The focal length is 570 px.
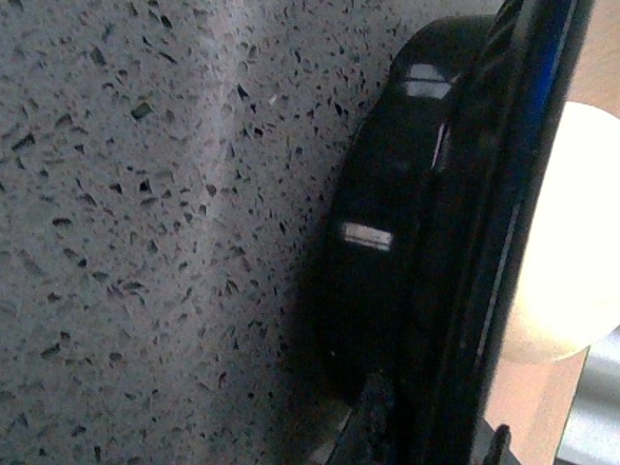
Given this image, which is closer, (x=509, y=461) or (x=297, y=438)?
(x=509, y=461)

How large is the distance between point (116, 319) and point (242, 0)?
5.9 cm

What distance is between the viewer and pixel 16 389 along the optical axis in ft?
0.258

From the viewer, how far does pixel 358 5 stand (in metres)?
0.137

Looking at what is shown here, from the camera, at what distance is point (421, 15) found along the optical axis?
164mm

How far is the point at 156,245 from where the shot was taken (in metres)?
0.096

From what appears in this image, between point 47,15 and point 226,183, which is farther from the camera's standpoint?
point 226,183

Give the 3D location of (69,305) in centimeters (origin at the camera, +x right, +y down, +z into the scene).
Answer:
(-3.4, 1.1, 8.4)

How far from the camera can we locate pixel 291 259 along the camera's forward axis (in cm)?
12.9

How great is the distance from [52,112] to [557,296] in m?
0.087

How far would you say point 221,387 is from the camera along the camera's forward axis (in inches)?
4.51

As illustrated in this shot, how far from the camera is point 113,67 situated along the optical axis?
3.32 inches

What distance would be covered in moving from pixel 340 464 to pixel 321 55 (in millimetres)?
88

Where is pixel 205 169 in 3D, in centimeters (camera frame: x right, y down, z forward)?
(-1.8, -1.1, 10.3)

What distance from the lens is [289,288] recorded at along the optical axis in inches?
5.12

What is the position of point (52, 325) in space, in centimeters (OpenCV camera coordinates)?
(-3.6, 1.3, 8.2)

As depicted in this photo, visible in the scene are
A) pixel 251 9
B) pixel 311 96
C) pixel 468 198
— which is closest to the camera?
pixel 468 198

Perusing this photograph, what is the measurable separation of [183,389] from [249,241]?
3.1 cm

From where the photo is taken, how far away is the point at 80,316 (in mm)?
86

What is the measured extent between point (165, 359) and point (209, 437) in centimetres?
2.3

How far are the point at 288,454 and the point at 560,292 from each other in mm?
78

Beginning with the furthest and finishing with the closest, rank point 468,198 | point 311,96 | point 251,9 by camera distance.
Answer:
point 311,96, point 251,9, point 468,198

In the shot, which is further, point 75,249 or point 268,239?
point 268,239
